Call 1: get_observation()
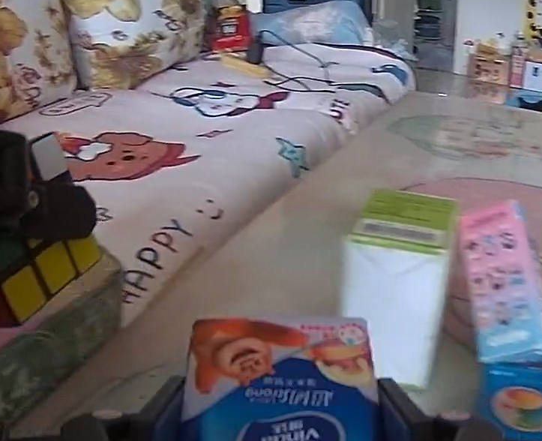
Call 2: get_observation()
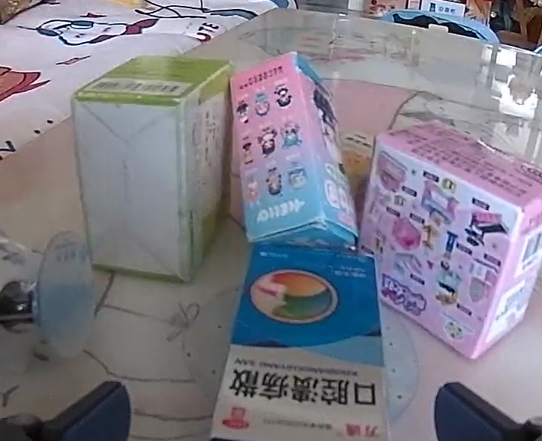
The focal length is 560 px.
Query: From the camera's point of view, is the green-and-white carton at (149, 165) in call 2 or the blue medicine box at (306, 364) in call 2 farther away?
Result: The green-and-white carton
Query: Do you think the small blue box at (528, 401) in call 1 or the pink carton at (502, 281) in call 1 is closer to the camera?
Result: The small blue box
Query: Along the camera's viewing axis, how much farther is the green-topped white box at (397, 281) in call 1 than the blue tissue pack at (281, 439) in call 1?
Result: 13.3 cm
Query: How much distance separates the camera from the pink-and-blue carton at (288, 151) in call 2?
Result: 21.0 cm
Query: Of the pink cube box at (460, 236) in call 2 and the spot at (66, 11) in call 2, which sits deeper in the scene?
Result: The spot at (66, 11) in call 2
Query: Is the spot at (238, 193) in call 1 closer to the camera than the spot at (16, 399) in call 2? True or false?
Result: False
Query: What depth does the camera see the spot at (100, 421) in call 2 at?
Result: 10.1 cm
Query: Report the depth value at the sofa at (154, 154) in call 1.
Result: 86.4 cm
